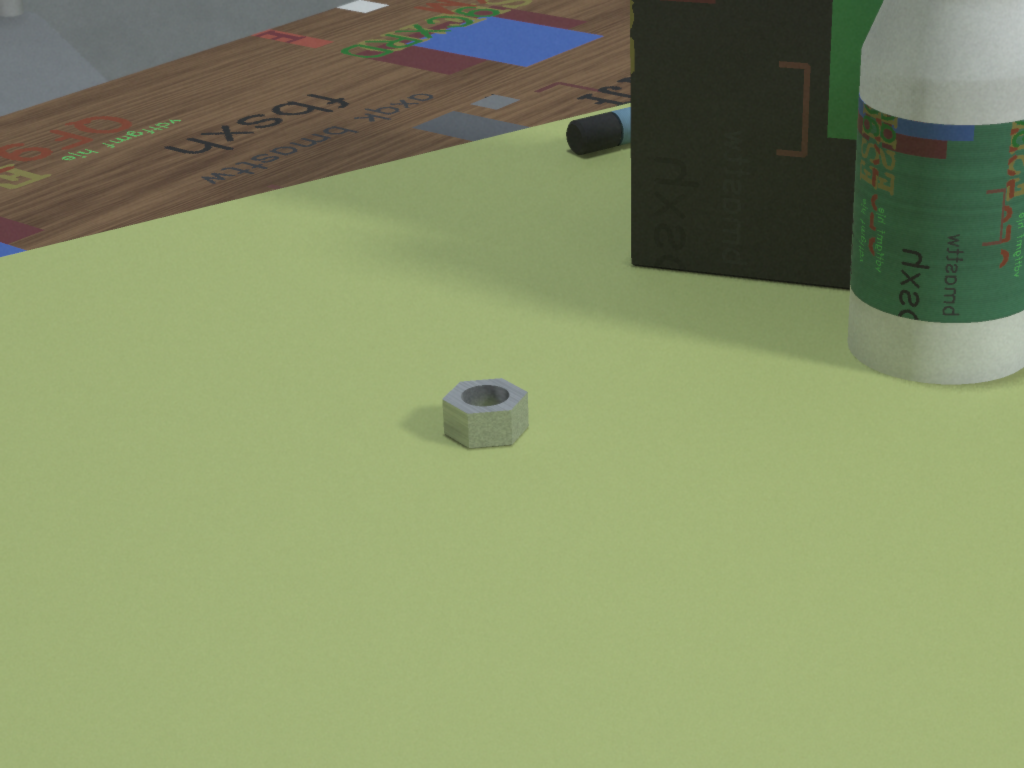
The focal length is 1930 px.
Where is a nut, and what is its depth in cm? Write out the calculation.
Pixel: (485, 413)
Edges: (443, 416), (527, 409)
Size in the image = √((527 - 443)² + (416 - 409)²) = 84 px
True size ≈ 1.8 cm
Distance from the camera = focal length · true size / size in the image = 1930 · 1.8 / 84 = 41.4 cm
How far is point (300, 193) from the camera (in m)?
0.56
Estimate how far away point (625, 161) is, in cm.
57.7
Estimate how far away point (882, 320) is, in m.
0.43
